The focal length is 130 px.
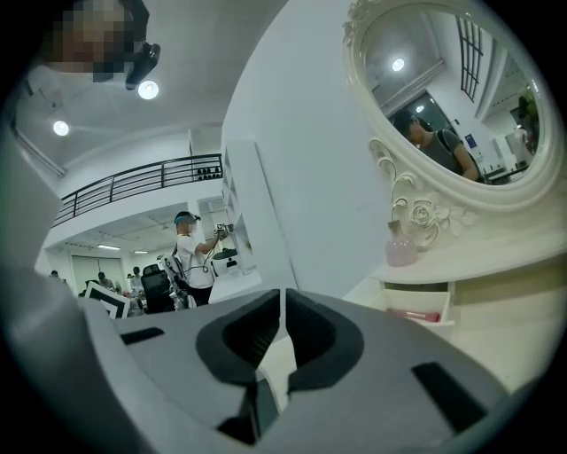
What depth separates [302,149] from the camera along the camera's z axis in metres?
0.599

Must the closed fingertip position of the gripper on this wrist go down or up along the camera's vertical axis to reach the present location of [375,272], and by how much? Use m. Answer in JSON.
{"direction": "down", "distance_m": 0.062}

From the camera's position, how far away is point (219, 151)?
3.204m

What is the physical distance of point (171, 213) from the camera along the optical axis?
8.206ft

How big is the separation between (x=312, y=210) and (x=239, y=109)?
158.3 centimetres

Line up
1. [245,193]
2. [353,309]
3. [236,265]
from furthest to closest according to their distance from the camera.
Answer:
[236,265], [245,193], [353,309]

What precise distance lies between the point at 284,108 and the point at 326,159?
451 millimetres

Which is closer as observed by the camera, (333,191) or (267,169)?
(333,191)

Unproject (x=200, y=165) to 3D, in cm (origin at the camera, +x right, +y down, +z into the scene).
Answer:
(-201.3, -148.1, 282.1)

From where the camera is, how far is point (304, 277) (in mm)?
818

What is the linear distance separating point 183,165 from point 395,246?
3784mm

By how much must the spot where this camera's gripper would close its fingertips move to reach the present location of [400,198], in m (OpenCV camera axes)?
(0.306, -0.123, 0.167)

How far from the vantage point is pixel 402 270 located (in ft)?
0.738

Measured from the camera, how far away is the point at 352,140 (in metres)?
0.380

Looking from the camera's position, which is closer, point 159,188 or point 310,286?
point 310,286

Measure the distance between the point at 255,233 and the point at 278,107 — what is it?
821mm

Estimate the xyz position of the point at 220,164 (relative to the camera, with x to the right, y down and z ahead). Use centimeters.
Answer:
(-157.1, -153.7, 301.0)

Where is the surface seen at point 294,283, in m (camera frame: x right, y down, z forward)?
(0.084, 0.412, 0.909)

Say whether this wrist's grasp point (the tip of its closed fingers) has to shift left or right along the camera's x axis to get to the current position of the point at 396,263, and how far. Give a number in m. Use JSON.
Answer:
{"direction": "right", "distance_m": 0.270}

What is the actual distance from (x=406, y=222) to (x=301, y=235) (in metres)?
0.534

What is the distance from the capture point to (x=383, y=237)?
0.366 m

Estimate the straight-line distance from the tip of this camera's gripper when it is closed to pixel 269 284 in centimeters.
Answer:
80.6

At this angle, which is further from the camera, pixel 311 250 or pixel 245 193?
pixel 245 193

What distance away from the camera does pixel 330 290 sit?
2.058ft

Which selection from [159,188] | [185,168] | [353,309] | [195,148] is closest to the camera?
[353,309]

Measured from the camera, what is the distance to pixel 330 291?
62.2 centimetres

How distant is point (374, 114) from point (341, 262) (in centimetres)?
53.4
